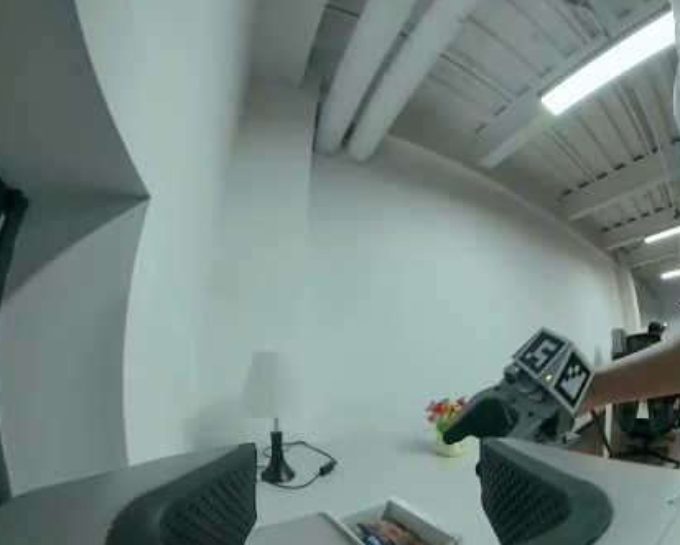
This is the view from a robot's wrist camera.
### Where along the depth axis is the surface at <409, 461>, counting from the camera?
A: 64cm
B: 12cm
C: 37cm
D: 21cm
A

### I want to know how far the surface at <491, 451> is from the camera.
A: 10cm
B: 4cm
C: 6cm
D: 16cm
C

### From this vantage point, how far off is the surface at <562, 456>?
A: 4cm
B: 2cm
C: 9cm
A

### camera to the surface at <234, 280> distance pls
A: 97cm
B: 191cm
A

